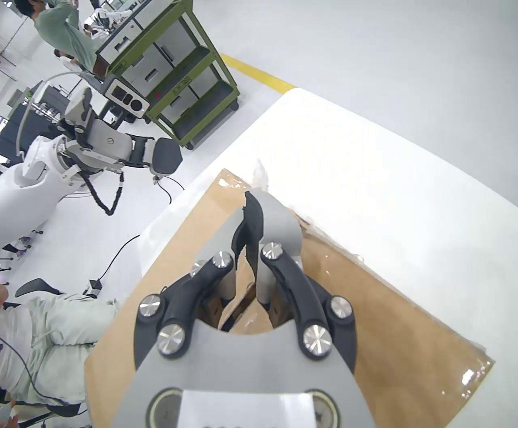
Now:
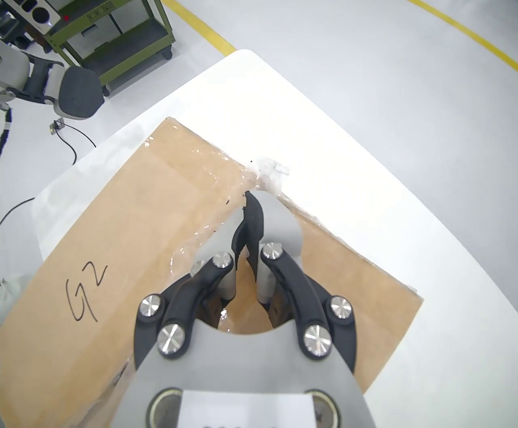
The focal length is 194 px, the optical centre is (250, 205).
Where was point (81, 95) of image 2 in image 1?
[167, 156]
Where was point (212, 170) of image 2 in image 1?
hidden
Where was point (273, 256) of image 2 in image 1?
moved
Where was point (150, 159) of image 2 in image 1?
[212, 200]
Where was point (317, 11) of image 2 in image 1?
[368, 28]
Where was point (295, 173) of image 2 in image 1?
[355, 196]
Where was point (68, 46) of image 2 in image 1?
[162, 116]
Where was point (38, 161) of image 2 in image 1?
[145, 205]
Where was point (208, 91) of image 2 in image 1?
[264, 132]
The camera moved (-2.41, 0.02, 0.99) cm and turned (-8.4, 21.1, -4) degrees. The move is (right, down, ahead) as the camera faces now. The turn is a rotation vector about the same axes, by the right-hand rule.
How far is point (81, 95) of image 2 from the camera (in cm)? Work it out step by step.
In image 1: (167, 156)
Lens distortion: too large to triangulate
Depth by eye ≈ 20.4 cm
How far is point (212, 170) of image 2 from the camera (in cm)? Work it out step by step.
In image 1: hidden, so can't triangulate
Depth by eye ≈ 15.6 cm
